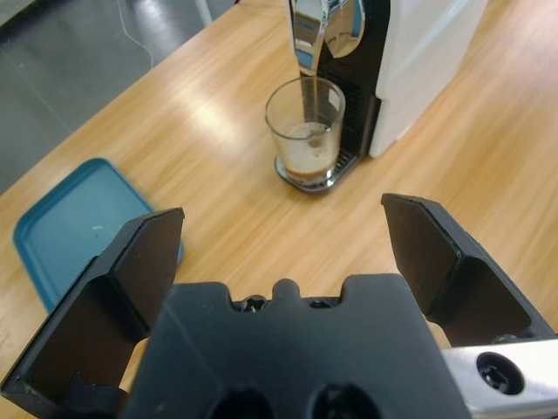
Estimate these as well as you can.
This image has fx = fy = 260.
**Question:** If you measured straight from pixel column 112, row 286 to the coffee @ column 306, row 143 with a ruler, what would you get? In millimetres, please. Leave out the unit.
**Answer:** 190

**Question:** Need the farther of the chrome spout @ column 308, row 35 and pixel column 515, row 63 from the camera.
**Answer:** pixel column 515, row 63

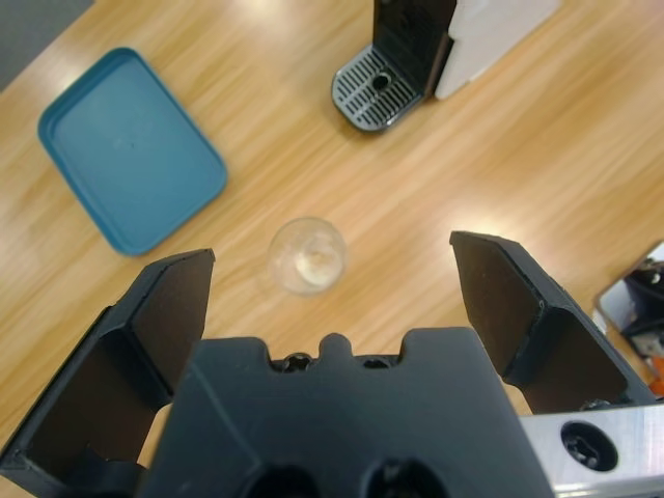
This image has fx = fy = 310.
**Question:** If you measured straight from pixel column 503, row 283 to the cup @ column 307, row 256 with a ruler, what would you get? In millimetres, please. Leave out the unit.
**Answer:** 279

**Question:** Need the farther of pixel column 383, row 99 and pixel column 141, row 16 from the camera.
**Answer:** pixel column 141, row 16

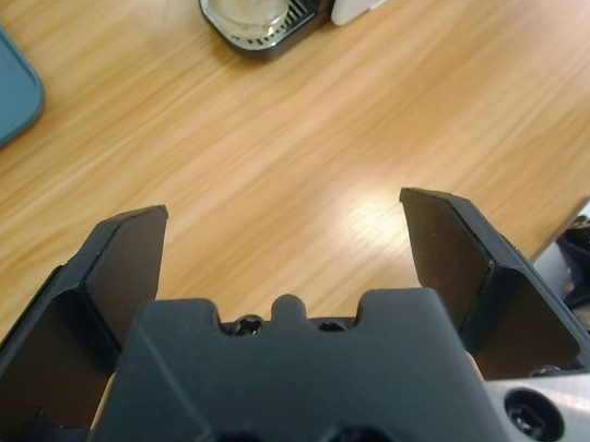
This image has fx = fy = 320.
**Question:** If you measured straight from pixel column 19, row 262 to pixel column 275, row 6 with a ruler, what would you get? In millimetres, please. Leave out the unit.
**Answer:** 277

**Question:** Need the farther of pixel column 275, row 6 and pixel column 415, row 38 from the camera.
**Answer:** pixel column 415, row 38

